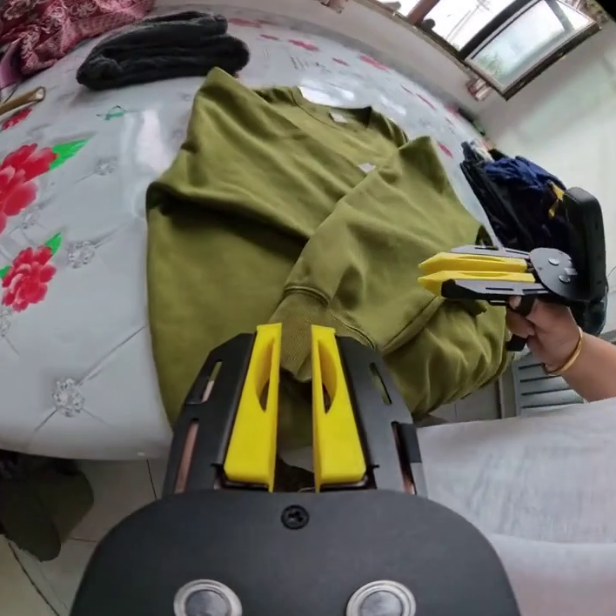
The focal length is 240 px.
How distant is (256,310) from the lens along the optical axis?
220mm

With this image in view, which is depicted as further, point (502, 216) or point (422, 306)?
point (502, 216)

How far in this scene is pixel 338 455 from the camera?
0.06 metres

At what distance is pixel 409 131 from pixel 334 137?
40.7cm

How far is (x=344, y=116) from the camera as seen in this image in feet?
1.47

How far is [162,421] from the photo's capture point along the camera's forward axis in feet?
0.53

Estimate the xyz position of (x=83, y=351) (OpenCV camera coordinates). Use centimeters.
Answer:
(-18.6, 3.2, 14.8)

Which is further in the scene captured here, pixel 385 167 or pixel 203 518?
pixel 385 167

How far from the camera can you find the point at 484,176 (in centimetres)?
64.4

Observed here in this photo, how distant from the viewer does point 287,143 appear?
12.46 inches

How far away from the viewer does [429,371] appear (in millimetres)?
273

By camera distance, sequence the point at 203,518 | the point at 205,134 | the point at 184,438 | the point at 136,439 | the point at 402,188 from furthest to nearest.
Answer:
the point at 402,188 → the point at 205,134 → the point at 136,439 → the point at 184,438 → the point at 203,518

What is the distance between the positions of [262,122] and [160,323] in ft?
1.02

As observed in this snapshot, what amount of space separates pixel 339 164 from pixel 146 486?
3.694 feet

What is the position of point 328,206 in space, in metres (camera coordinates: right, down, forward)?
(0.027, -0.131, 0.302)

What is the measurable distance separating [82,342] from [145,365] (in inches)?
2.52

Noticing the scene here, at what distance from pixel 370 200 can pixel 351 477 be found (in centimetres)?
33.9

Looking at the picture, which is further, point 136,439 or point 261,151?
point 261,151

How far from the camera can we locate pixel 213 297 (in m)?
0.21

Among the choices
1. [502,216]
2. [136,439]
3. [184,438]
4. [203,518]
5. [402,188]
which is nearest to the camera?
[203,518]

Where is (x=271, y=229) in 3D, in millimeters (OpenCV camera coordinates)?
(-39, -86, 256)

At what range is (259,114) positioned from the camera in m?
0.29

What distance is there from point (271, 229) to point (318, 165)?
0.507ft
